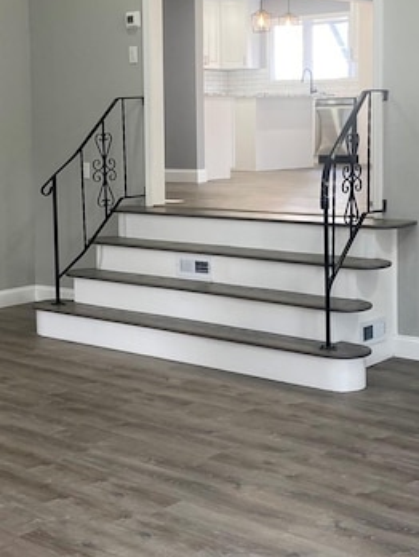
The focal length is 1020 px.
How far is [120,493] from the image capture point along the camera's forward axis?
143 inches

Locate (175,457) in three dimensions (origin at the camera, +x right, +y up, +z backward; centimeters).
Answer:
(-14, -69, -401)

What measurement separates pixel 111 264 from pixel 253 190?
289 cm

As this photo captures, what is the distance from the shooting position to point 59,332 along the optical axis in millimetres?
6148

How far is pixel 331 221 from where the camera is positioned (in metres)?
5.45

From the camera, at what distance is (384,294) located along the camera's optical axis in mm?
5501

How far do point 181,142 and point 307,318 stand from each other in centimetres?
538

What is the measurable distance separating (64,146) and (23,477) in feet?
12.2

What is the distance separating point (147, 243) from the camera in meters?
6.32

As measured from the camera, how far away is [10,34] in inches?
278

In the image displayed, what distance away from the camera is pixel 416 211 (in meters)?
5.45

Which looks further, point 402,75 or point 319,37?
point 319,37

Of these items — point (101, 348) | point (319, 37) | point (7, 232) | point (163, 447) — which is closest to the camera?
point (163, 447)

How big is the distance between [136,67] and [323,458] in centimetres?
351

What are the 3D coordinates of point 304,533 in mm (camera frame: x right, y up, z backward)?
(295, -796, -3296)

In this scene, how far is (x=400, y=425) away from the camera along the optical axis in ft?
14.4

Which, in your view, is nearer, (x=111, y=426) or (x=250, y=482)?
(x=250, y=482)

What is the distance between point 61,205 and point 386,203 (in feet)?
8.45

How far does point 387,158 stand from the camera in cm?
553

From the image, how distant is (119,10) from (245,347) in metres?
2.70

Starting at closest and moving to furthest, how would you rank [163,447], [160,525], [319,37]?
1. [160,525]
2. [163,447]
3. [319,37]

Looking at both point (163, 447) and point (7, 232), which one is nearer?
point (163, 447)

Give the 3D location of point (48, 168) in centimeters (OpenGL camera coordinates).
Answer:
(-115, 79, -722)
